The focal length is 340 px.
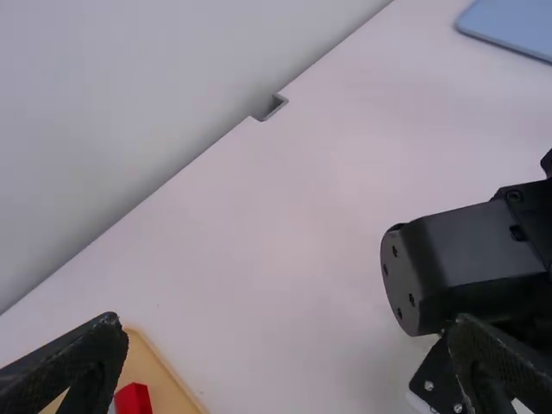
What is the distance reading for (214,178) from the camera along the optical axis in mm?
502

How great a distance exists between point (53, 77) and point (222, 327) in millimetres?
328

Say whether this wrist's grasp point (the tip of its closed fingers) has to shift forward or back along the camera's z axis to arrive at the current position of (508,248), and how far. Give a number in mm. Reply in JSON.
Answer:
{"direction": "forward", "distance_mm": 52}

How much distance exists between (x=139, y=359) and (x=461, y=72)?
2.110 ft

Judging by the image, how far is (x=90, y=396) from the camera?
0.266ft

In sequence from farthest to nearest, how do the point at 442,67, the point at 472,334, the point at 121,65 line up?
the point at 442,67 > the point at 121,65 > the point at 472,334

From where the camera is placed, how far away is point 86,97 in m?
0.387

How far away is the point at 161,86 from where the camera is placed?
448mm

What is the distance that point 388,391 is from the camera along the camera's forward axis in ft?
1.111

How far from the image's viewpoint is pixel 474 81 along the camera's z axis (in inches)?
21.71

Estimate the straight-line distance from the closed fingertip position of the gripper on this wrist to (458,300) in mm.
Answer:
93

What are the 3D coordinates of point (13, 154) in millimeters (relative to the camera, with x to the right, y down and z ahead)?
(-294, -60, 363)

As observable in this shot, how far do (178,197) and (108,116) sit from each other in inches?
5.51

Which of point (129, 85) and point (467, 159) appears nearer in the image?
point (129, 85)

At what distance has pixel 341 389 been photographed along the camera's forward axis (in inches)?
13.53

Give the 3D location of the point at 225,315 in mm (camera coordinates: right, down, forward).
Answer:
(-68, 123, 395)

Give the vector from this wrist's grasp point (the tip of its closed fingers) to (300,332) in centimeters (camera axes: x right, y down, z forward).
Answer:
(1.9, 10.3, 28.2)

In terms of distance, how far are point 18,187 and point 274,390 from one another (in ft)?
1.204

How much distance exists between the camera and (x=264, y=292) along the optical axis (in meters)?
0.405

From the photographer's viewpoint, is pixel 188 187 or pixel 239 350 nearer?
pixel 239 350

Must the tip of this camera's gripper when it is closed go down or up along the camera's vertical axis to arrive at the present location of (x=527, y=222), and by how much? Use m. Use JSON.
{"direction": "up", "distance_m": 0.029}

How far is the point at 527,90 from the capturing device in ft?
1.736

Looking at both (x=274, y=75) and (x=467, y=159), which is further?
(x=274, y=75)

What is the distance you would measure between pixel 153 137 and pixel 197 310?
0.251 m

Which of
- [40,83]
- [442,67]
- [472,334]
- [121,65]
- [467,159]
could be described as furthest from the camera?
[442,67]

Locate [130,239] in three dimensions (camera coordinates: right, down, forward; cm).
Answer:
(-21.1, 4.0, 46.3)

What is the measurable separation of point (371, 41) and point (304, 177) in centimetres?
33.7
